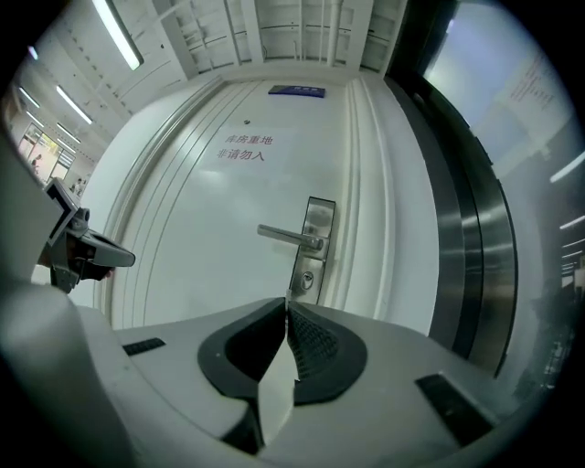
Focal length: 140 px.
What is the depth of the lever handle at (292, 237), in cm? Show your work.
True size ~ 13.3 cm
Edge pixels: (258, 228), (322, 245)
Size in the image = sqrt((322 - 258)**2 + (245 - 228)**2) = 66 px
Distance = focal length * true size / size in the image = 140 * 13.3 / 66 = 28.2 cm
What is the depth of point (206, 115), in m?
0.513
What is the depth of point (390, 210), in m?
0.287
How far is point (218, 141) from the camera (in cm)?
44.0
